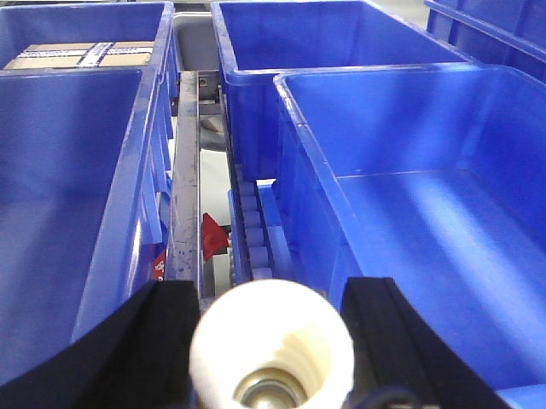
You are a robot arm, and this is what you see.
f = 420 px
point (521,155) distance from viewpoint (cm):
55
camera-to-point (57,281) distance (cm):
45
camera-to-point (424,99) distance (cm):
57
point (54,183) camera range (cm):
54
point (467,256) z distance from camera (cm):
50
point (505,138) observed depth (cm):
57
